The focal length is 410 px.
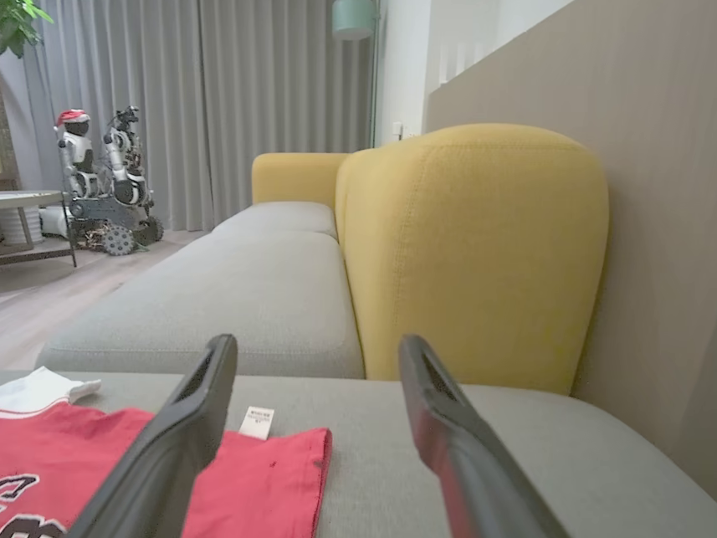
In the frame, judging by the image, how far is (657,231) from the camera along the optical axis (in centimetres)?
54.0

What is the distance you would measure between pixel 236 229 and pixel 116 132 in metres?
1.661

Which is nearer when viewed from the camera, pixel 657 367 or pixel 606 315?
pixel 657 367

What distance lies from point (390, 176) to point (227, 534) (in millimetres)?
537

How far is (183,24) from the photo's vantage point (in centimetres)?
336.3

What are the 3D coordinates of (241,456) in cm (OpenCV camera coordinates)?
(-10.0, 16.0, 33.2)

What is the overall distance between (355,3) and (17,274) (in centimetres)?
274.6

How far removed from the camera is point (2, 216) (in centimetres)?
281.5

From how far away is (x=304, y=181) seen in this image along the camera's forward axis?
2.848 m

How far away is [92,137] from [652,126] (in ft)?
13.335

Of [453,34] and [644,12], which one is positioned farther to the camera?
[453,34]

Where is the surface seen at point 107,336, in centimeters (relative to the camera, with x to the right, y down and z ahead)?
(-42.7, 11.4, 65.5)

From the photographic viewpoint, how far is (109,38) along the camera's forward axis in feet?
10.938

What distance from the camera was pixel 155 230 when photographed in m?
3.081

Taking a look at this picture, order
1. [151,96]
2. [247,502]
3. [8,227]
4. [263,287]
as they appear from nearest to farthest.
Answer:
[247,502] → [263,287] → [8,227] → [151,96]

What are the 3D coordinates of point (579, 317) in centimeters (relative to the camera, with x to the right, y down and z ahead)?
(30.9, 7.0, 61.1)

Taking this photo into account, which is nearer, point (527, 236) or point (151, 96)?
point (527, 236)

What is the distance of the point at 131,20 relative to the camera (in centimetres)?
332.4

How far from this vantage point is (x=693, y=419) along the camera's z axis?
47.4 cm

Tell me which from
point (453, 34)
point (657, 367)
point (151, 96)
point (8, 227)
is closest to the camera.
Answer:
point (657, 367)

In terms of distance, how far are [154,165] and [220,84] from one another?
2.928 feet

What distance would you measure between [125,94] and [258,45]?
1.199 m

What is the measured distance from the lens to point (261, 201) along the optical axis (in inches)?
114.28
